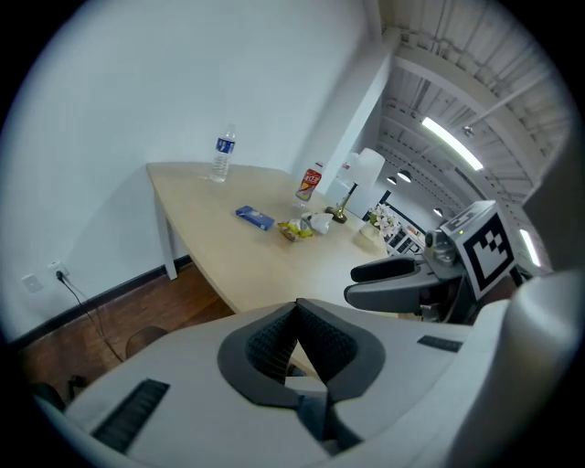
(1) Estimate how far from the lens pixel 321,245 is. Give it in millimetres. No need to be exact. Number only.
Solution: 432
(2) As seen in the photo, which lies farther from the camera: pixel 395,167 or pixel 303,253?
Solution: pixel 395,167
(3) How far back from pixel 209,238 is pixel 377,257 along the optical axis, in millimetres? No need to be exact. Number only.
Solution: 301
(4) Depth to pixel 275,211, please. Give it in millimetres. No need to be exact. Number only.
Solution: 478
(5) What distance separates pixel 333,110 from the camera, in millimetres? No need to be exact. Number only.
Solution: 1065
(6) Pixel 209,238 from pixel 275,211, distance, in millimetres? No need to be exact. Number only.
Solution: 259
